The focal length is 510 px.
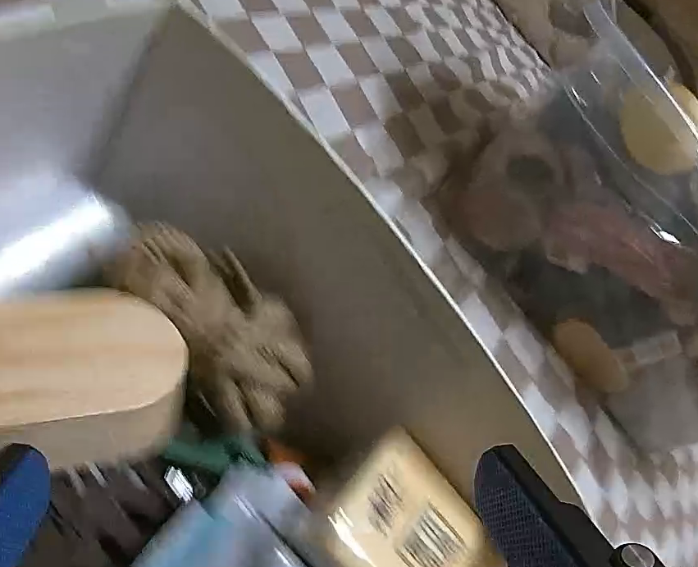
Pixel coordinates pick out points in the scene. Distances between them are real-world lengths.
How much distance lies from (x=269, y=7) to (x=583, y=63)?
24.2cm

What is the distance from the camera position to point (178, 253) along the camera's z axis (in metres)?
0.145

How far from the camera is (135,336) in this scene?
5.09 inches

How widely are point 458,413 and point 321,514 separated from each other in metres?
0.054

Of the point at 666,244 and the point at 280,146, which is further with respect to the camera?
the point at 666,244

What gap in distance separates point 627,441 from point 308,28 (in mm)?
452

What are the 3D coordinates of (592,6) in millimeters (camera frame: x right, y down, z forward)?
(156, -167, 251)

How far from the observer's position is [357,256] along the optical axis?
0.149m

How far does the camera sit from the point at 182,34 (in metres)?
0.138

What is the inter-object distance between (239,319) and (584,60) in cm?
26.8

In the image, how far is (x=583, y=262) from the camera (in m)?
0.343

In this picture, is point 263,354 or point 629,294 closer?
point 263,354

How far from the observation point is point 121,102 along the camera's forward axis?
162 mm

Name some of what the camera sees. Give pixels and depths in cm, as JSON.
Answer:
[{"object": "wooden block", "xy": [21, 379], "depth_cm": 10.4}, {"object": "tan carton", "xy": [407, 526], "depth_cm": 15.0}, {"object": "box", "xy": [226, 125], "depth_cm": 14.9}]

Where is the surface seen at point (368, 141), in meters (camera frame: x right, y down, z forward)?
(0.016, -0.103, 0.360)

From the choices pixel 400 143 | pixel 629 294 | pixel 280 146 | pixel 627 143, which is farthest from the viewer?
pixel 400 143

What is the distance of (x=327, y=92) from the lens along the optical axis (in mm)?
357

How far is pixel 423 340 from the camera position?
0.151 metres
